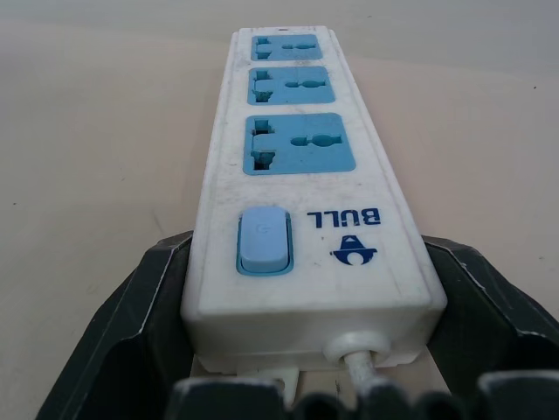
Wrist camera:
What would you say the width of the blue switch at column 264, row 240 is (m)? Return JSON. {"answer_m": 0.012}
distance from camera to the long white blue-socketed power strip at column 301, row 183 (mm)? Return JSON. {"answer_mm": 93}
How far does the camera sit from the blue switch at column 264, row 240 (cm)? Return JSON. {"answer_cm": 7.6}
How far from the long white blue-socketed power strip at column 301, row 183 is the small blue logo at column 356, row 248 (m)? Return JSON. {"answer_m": 0.025}
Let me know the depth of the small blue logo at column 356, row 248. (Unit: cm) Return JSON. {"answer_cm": 7.7}
